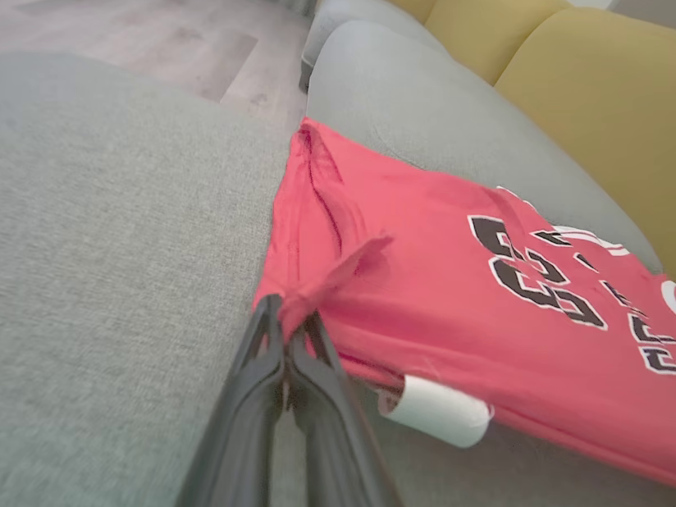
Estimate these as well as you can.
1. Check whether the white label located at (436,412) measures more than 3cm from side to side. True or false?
false
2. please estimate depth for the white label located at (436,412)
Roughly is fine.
Depth: 11cm.
